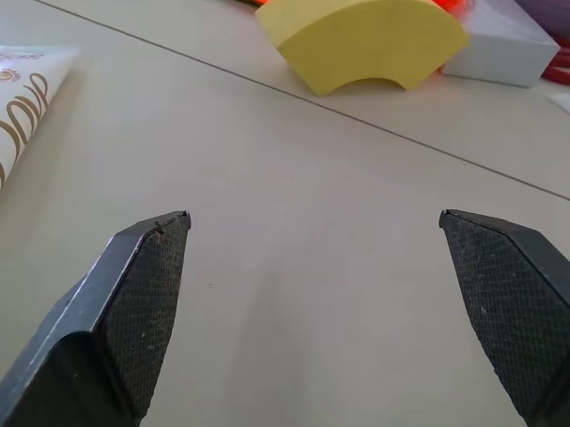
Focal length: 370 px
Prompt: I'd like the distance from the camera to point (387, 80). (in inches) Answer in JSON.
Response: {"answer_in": 10.8}

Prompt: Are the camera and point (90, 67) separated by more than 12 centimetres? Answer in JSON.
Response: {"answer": true}

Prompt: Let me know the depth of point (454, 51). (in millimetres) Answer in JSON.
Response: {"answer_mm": 245}

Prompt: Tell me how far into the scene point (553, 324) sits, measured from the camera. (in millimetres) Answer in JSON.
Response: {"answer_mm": 62}

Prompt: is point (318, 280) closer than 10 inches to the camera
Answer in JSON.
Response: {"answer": true}

